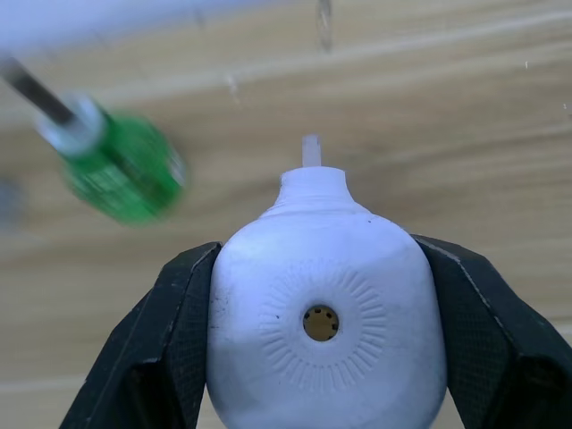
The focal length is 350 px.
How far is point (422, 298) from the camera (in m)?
0.081
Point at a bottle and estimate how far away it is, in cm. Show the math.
Position in the image: (326, 337)
Endpoints: (212, 282), (432, 282)
Apparent span = 432 - 212 = 220 px
Real span: about 5.3 cm
Depth = focal length * real span / apparent span = 350 * 5.3 / 220 = 8.4 cm
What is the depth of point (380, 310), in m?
0.078
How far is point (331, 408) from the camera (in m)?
0.073
